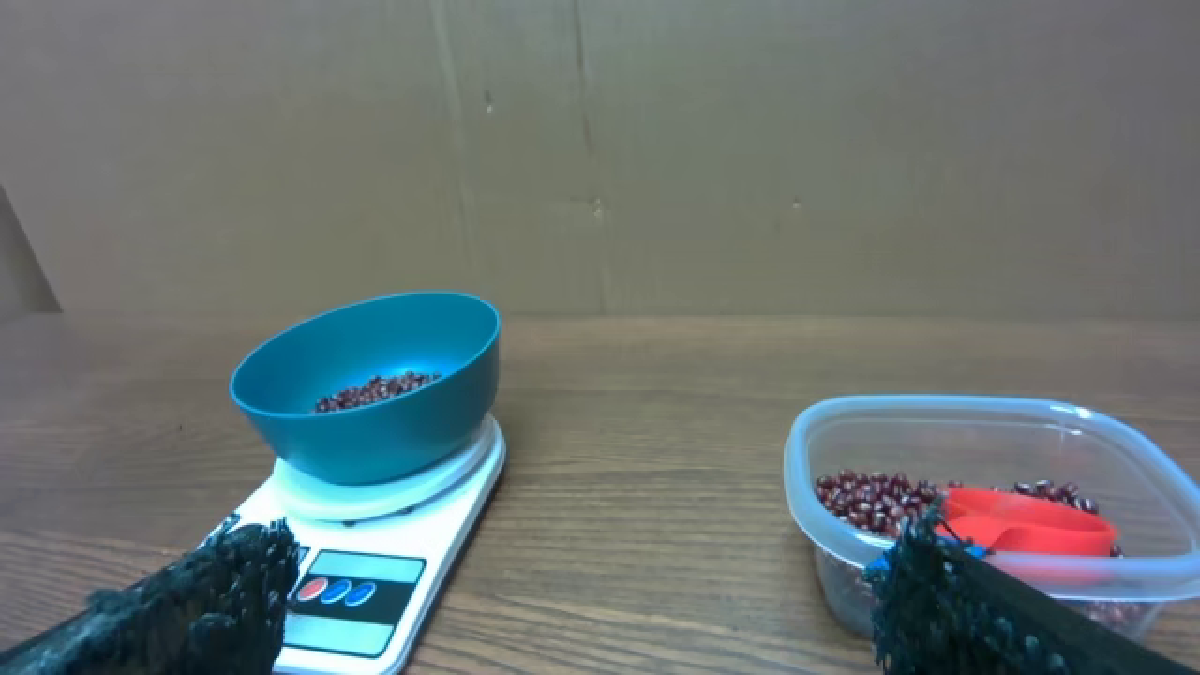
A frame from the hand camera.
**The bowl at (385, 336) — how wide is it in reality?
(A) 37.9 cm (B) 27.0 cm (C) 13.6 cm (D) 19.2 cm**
C

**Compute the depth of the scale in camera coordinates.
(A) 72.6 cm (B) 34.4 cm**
B

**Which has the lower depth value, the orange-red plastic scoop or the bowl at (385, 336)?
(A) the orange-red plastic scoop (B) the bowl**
A

